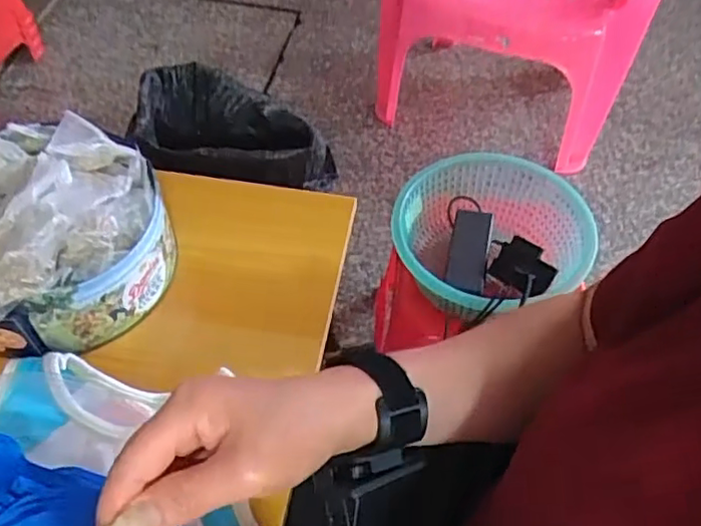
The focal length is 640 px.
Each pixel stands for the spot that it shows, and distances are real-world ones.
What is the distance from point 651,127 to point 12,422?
4.206 feet

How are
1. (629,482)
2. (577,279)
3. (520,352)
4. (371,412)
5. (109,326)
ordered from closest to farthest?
(629,482), (371,412), (520,352), (109,326), (577,279)

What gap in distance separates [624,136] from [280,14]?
2.628ft

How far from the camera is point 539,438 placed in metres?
0.33

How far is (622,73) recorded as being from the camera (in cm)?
116.3

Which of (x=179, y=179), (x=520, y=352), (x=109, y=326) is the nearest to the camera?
(x=520, y=352)

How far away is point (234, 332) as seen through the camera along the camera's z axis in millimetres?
492

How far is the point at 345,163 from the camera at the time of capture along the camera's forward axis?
1260mm

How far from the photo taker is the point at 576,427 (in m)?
0.30

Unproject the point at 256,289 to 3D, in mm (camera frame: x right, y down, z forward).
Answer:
(-80, 23, 542)

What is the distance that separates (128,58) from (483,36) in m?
0.79

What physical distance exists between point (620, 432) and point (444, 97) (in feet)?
3.85

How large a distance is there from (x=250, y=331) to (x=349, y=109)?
937 mm

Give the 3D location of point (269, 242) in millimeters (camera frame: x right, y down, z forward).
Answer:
(-71, -17, 559)

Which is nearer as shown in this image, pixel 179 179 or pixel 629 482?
pixel 629 482

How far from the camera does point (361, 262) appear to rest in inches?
44.01

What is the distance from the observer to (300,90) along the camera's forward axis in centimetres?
138.1

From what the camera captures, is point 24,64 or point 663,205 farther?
point 24,64

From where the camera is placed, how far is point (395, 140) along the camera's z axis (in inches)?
51.56

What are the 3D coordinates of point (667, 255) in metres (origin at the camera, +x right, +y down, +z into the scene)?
(0.150, -0.003, 0.304)

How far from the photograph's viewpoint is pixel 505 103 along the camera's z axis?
4.525 feet

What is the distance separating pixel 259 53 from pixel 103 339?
3.542 ft

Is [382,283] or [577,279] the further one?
[382,283]
